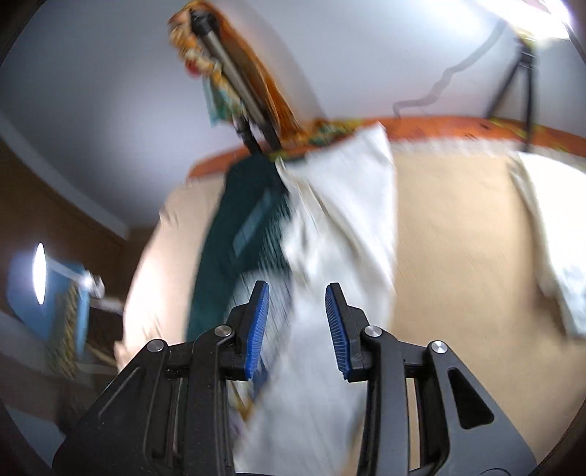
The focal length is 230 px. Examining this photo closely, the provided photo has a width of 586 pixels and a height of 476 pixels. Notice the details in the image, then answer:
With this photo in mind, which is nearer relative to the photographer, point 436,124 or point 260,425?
point 260,425

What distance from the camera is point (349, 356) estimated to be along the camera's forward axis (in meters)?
0.07

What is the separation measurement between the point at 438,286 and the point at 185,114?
575 mm

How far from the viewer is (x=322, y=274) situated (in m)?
0.23

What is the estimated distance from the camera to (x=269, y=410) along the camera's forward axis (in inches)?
6.92

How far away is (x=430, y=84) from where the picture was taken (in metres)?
0.22

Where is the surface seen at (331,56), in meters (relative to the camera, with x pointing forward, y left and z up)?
(0.247, -0.065, 0.275)

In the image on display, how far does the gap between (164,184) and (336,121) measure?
665mm

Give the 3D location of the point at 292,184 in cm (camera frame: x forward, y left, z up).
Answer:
(29.2, -0.5, 7.3)

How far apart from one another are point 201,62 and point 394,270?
1.189 feet

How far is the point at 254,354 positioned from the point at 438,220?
24.7 cm

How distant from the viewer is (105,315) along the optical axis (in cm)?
76.4

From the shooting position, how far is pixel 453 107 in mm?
237

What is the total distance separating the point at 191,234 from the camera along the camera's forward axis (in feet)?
1.40

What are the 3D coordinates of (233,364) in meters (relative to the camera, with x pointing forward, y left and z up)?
(0.064, 0.018, -0.041)

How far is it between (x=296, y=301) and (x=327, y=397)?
0.345 ft

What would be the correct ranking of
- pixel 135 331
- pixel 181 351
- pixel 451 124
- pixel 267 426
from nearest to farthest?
1. pixel 181 351
2. pixel 267 426
3. pixel 451 124
4. pixel 135 331

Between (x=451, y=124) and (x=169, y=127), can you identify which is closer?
(x=451, y=124)

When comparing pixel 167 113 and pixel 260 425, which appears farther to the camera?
pixel 167 113

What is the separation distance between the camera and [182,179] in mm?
684

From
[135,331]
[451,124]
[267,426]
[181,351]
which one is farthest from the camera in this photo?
[135,331]

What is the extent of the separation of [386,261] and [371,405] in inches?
7.57

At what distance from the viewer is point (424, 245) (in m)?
0.21
